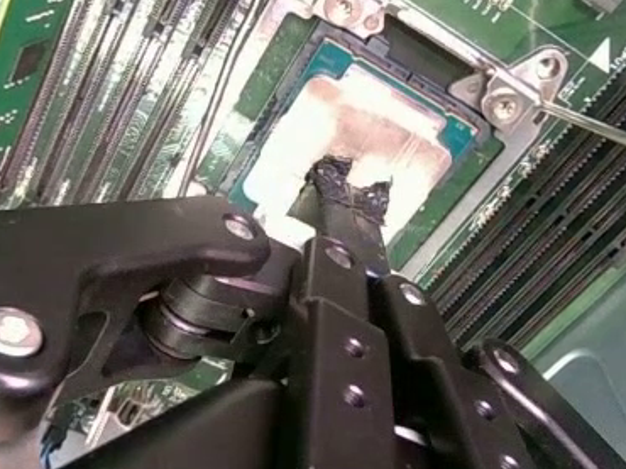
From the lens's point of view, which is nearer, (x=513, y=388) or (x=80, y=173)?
(x=513, y=388)

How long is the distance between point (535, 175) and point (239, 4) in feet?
0.291

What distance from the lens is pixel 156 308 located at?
10.7 centimetres

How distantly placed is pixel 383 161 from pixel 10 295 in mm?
113

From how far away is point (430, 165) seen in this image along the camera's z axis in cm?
17.1

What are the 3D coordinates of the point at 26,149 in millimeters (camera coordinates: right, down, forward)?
(-75, -22, 172)

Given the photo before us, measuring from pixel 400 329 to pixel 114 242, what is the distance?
0.162 feet

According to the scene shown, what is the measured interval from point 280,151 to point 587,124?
2.79 inches

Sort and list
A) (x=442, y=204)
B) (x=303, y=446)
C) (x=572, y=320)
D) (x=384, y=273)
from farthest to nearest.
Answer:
(x=572, y=320) → (x=442, y=204) → (x=384, y=273) → (x=303, y=446)

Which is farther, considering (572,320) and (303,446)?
(572,320)

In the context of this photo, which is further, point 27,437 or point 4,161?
point 4,161

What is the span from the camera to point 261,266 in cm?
11.4

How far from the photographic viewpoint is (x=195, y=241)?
10.3cm

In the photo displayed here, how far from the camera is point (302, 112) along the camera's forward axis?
16.4 centimetres

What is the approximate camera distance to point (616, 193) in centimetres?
18.0

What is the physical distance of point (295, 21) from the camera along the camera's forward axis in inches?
6.28

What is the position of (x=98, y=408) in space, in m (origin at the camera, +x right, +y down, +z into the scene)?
(-0.074, 0.060, 0.227)

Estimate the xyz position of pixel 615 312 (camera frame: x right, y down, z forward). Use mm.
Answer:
(88, 23, 199)

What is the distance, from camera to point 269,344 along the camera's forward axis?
111 mm

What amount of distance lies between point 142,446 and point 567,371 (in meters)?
0.169

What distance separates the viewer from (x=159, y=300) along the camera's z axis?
0.350 ft

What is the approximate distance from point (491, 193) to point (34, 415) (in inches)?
5.61

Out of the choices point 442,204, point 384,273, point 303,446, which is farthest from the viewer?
point 442,204
